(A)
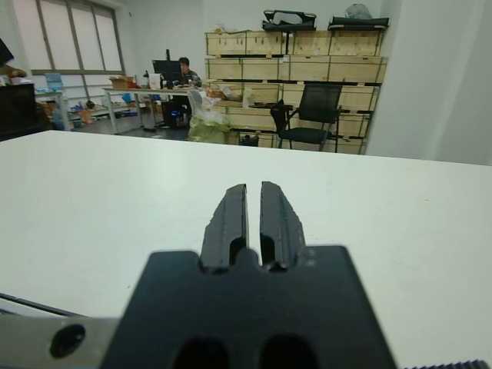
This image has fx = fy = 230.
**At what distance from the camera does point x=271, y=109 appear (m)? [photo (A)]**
2.34

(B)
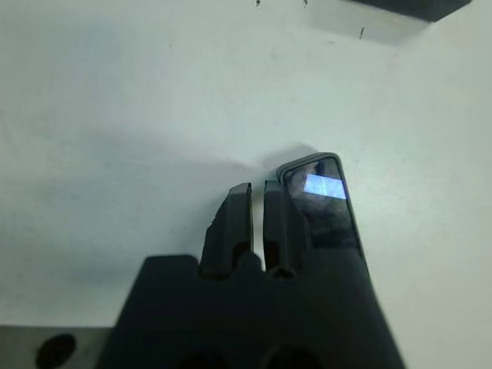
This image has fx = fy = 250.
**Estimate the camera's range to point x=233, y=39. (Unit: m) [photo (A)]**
2.52

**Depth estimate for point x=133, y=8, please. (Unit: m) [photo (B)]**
0.11

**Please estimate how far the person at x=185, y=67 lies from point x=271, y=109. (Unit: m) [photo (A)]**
1.76

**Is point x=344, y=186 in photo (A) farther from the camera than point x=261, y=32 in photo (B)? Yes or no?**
Yes

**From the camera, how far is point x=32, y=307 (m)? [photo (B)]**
0.13

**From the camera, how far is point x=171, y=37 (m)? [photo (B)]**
0.11

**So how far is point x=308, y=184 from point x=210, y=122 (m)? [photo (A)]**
2.17

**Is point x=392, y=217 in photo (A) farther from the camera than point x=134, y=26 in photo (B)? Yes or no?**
Yes

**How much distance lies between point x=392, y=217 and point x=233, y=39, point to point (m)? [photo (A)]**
2.87

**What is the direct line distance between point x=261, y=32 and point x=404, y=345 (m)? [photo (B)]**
0.19

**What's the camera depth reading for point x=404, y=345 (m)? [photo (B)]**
0.14

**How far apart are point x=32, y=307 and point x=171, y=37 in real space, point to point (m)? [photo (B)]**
0.16

